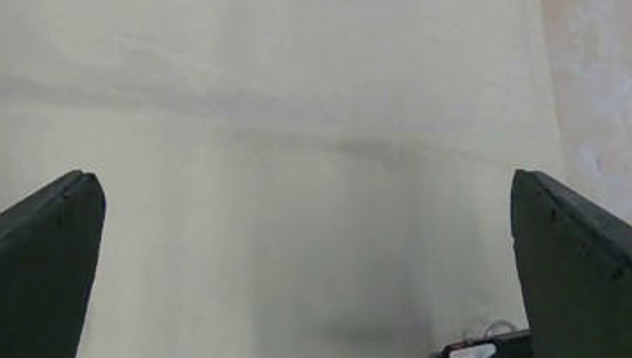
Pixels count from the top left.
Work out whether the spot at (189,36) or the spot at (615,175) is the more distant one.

the spot at (615,175)

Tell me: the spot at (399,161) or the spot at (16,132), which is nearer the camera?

the spot at (16,132)

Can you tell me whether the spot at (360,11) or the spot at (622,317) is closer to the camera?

the spot at (622,317)

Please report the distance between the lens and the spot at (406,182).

507 mm

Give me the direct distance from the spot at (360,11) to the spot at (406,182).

118 mm

